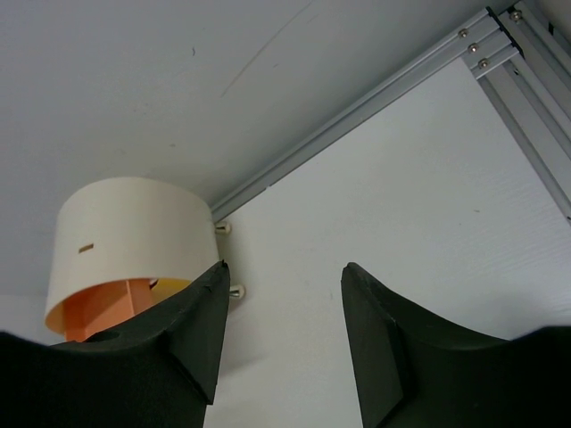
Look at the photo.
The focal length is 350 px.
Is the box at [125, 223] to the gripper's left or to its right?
left
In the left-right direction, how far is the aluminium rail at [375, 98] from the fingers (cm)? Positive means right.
13.0
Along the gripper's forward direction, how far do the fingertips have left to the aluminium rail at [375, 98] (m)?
0.392
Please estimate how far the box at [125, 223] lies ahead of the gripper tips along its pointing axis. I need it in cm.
21.8
